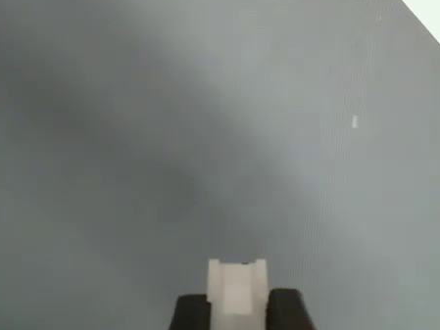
How far into the scene is the spot at <157, 159>, counting from the camera?
A. 432 mm
B. 206 mm
C. 904 mm
B.
What's the distance from my viewpoint to the spot at <6, 104>?
A. 302 mm
B. 199 mm
B.
Could you estimate how far the spot at <127, 207> is from the camera?
A. 89 mm
B. 212 mm
C. 326 mm
D. 137 mm
B.
what's the real distance the spot at <157, 159> to the spot at <6, 104>
A. 53 mm
B. 94 mm
A.
